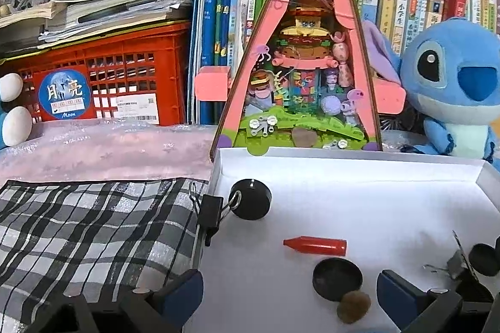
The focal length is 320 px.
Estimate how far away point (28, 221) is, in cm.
22.2
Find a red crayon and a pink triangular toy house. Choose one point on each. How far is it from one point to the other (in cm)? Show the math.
Red crayon: pixel (316, 246), depth ≈ 22.8 cm
Pink triangular toy house: pixel (299, 56), depth ≈ 28.7 cm
Gap across the image ≈ 17.1 cm
Depth gap = 28.7 - 22.8 = 5.9 cm
Total distance = √(gap across the image² + depth gap²) = √(17.1² + 5.9²) = 18.1 cm
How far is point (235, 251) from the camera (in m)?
0.23
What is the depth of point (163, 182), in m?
0.29
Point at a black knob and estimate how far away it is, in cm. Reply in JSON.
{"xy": [250, 199], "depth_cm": 24.5}
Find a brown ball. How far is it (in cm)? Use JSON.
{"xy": [354, 306], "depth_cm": 18.2}
